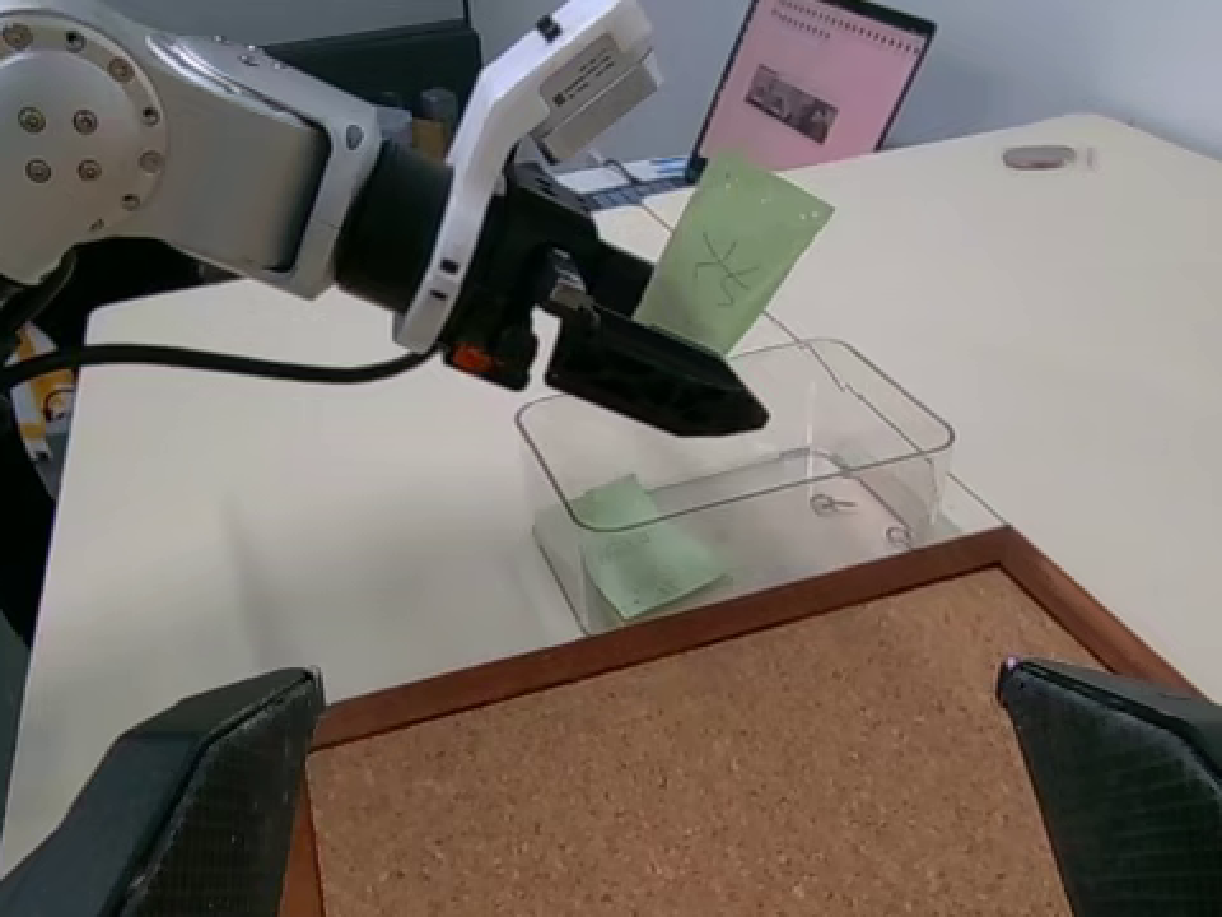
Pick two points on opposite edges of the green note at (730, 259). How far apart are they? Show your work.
Physical size: about 4.0 cm
Edge pixels: (672, 228), (780, 287)
Size in pixels = sqrt((780 - 672)^2 + (287 - 228)^2) = 123 px
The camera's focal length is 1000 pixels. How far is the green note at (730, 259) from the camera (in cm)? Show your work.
Depth = focal length * physical size / size in pixels = 1000 * 4.0 / 123 = 32.5 cm
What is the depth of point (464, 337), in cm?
31.5
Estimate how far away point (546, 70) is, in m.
0.271
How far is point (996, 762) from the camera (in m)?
0.293
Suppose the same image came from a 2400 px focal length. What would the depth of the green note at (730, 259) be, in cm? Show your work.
Depth = focal length * physical size / size in pixels = 2400 * 4.0 / 123 = 78.0 cm
